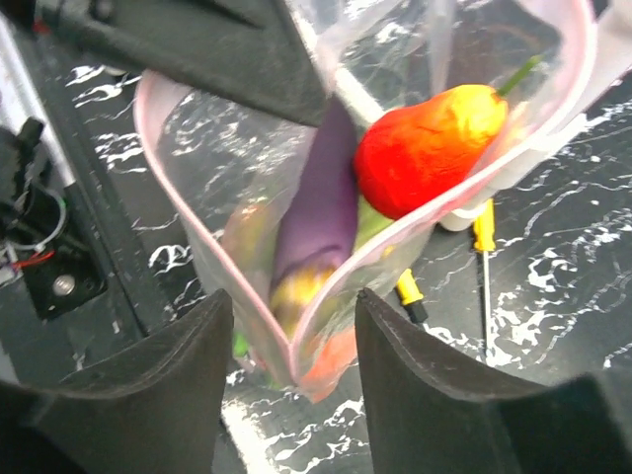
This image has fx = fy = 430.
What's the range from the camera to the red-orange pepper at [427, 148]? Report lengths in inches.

7.1 inches

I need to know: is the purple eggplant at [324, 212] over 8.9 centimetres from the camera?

yep

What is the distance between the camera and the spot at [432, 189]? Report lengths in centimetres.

18.5 centimetres

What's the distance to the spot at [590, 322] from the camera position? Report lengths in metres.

0.395 metres

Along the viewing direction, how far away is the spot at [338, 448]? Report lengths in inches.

14.3 inches

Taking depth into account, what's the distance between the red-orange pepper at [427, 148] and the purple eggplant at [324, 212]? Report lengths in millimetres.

50 millimetres

